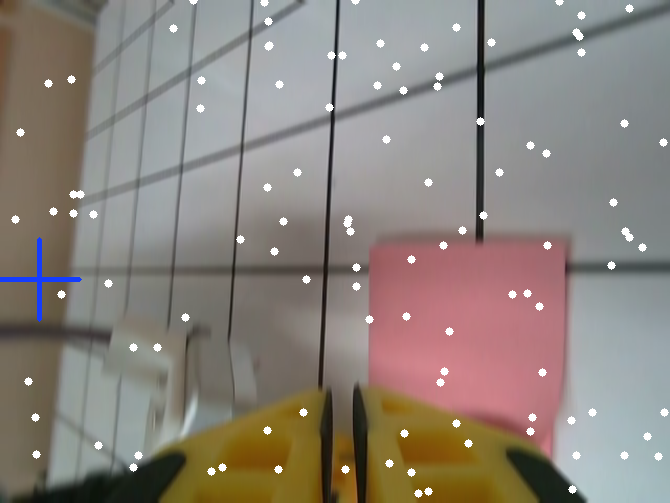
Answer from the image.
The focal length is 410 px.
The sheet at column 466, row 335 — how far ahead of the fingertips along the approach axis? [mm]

92 millimetres.

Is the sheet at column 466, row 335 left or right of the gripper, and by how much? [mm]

Right by 61 millimetres.

